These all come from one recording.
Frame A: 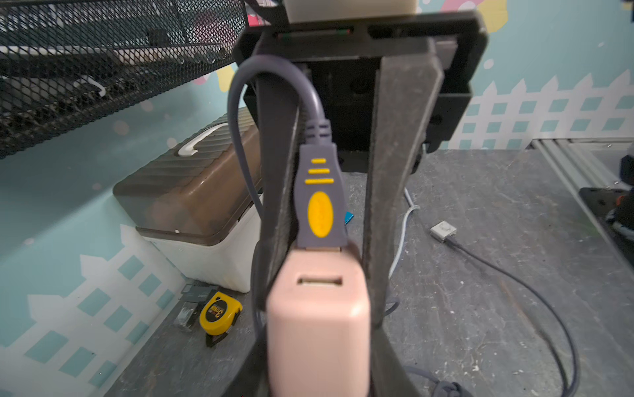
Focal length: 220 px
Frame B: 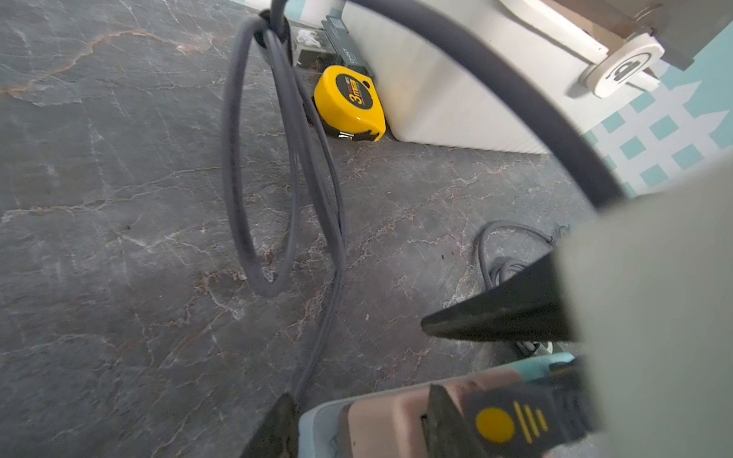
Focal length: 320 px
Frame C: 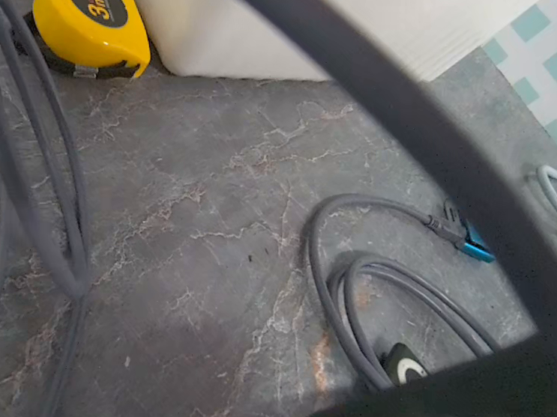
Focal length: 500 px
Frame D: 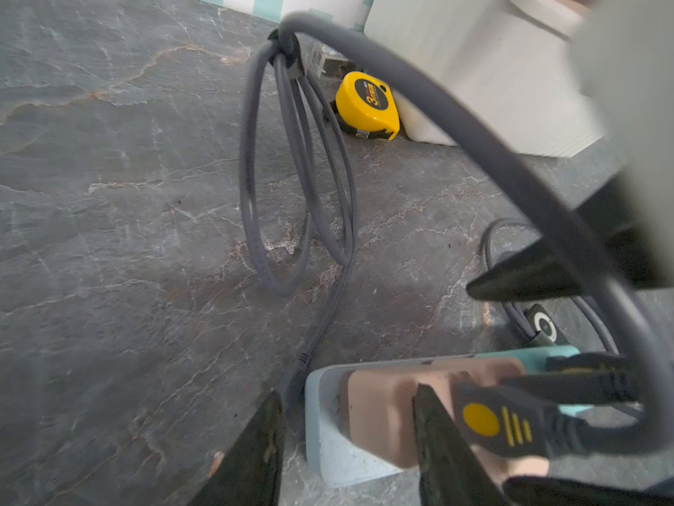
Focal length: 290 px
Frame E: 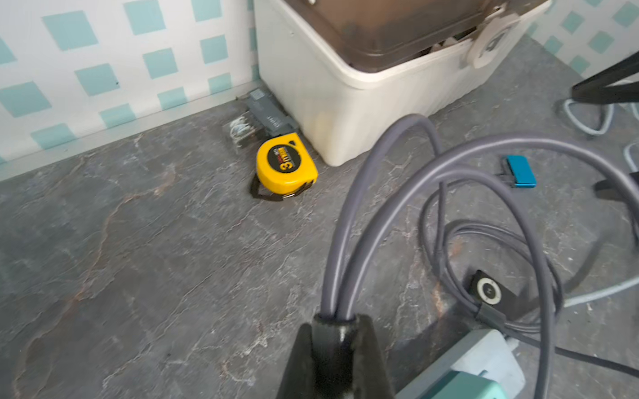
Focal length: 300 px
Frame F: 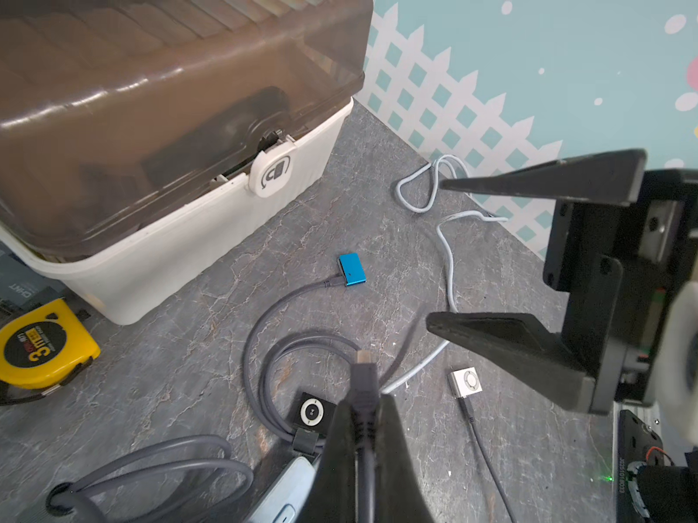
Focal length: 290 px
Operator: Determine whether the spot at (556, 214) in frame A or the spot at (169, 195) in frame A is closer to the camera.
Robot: the spot at (169, 195) in frame A
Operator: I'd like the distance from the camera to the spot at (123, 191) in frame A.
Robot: 32.5 cm
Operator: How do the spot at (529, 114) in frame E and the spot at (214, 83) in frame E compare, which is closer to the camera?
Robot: the spot at (214, 83) in frame E
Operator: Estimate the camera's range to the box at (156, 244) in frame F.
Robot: 22.1 cm
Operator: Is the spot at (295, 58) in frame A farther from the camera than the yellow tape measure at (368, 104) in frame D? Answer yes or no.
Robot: no
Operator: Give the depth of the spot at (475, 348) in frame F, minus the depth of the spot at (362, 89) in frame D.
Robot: -9.2 cm
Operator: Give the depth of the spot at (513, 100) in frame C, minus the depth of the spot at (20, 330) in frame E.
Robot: 43.1 cm
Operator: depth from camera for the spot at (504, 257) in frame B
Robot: 29.8 cm
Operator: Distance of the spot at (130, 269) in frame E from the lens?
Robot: 26.5 cm
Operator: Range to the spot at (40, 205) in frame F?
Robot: 15.4 cm
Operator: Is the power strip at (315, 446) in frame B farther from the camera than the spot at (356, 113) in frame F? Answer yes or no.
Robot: no
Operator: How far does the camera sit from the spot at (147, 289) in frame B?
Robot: 14.0 cm
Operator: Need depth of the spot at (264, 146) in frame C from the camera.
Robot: 31.1 cm
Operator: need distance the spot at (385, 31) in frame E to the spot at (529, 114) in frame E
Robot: 36.6 cm
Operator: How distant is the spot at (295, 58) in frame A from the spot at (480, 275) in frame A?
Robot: 42.3 cm
